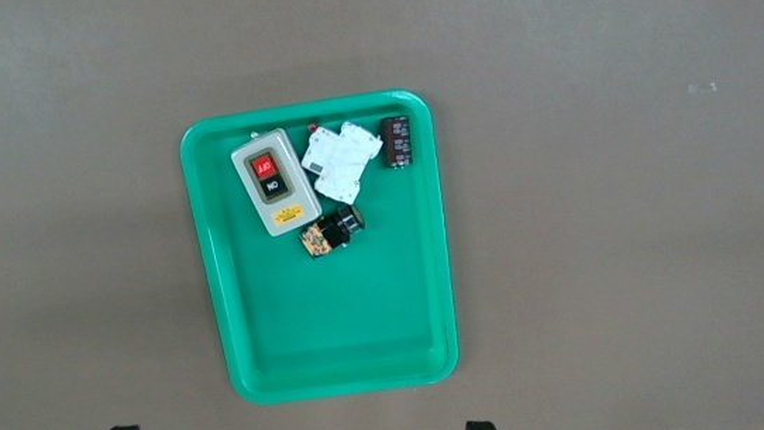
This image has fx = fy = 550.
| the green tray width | 26 cm |
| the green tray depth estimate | 64 cm |
